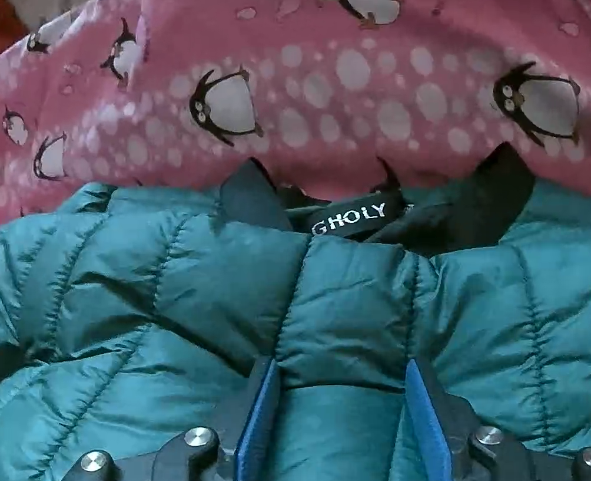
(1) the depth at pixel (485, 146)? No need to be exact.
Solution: 18 cm, roughly.
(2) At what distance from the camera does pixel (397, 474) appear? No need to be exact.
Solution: About 8 cm from the camera.
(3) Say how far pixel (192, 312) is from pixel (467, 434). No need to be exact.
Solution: 10 cm or so.
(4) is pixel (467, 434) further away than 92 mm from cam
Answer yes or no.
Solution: no
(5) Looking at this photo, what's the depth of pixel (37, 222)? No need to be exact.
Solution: Maybe 19 cm.
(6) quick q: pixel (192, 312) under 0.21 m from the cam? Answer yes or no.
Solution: yes
